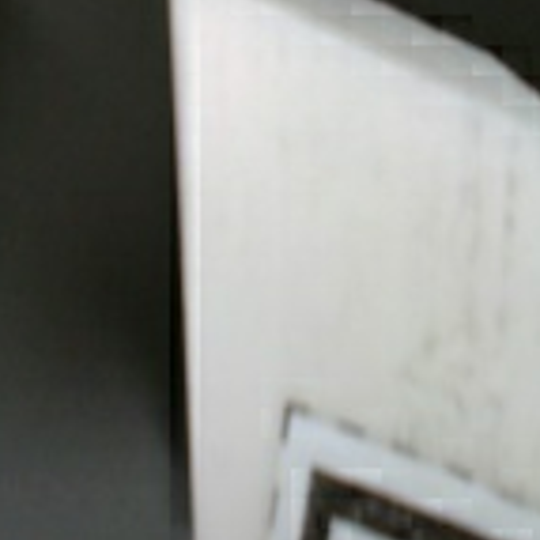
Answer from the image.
The point at x=13, y=213 sits 8.9 cm from the camera.
The camera's distance to the point at x=32, y=213 comes out to 8.9 cm.
In camera coordinates, the point at x=16, y=118 has a depth of 8.7 cm.
The point at x=28, y=492 has a depth from the camera of 9.6 cm.
From the lens, the point at x=107, y=281 is about 9.0 cm away.
The camera depth at the point at x=13, y=186 is 8.9 cm.
Looking through the camera, the point at x=81, y=198 is about 8.8 cm away.
From the point at x=13, y=186 to the point at x=81, y=198 it is 0.9 cm.
